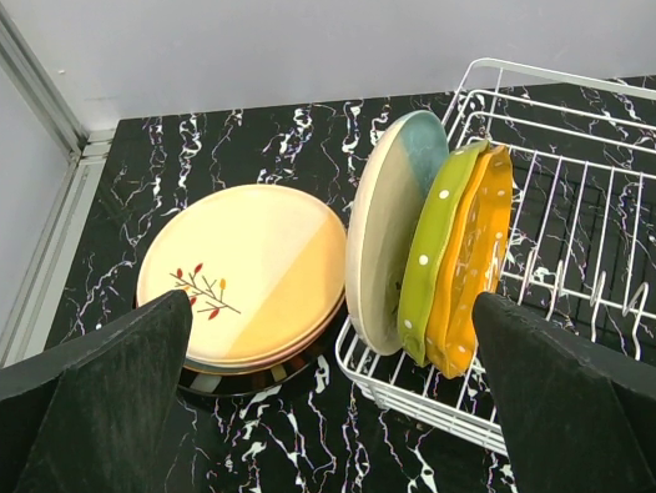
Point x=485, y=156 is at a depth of 351 millimetres.
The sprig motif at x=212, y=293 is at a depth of 463 millimetres.
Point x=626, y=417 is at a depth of 73 millimetres.
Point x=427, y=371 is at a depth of 457 millimetres.
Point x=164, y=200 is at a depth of 617 millimetres.
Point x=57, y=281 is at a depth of 562 millimetres.
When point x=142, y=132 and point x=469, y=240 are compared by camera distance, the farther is point x=142, y=132.
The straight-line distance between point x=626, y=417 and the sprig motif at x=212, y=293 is 420 millimetres.
